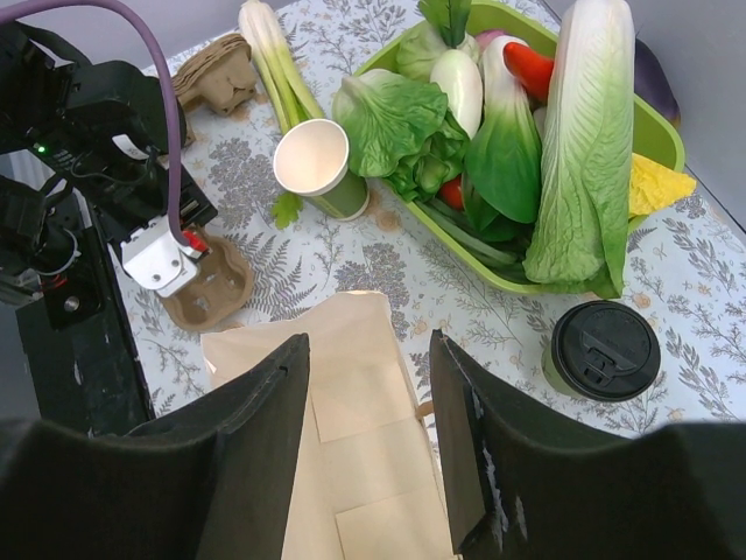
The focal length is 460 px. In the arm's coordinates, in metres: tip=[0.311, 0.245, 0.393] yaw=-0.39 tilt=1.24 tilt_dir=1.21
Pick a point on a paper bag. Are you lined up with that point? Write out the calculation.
Paper bag: pixel (366, 502)
Where the gripper would land if lowered straight down: (404, 424)
Gap right in the image ~ -0.041 m
Gap up in the image ~ -0.079 m
Image right, in the arm's axes = (cos(yaw), sin(yaw)) = (cos(-0.39), sin(-0.39)) = (0.925, -0.380)
Image up, in the arm's axes = (-sin(yaw), cos(yaw)) = (0.380, 0.925)
Move = gap right * image right + gap up * image up = -0.041 * (0.925, -0.380) + (-0.079) * (0.380, 0.925) = (-0.068, -0.057) m
Goal = tip + move = (0.311, 0.245) + (-0.068, -0.057) = (0.243, 0.188) m
Distance to move = sqrt((-0.068)**2 + (-0.057)**2) = 0.089 m
Lined up (within 0.02 m)? 0.089 >= 0.02, so no
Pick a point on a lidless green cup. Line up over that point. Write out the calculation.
Lidless green cup: pixel (309, 163)
Where the gripper would land if lowered straight down: (404, 424)
Gap right in the image ~ -0.095 m
Gap up in the image ~ 0.267 m
Image right, in the arm's axes = (cos(yaw), sin(yaw)) = (cos(-0.39), sin(-0.39)) = (0.925, -0.380)
Image up, in the arm's axes = (-sin(yaw), cos(yaw)) = (0.380, 0.925)
Move = gap right * image right + gap up * image up = -0.095 * (0.925, -0.380) + 0.267 * (0.380, 0.925) = (0.014, 0.283) m
Goal = tip + move = (0.311, 0.245) + (0.014, 0.283) = (0.325, 0.528) m
Distance to move = sqrt(0.014**2 + 0.283**2) = 0.283 m
Lined up before the move (within 0.02 m)? 0.283 >= 0.02, so no
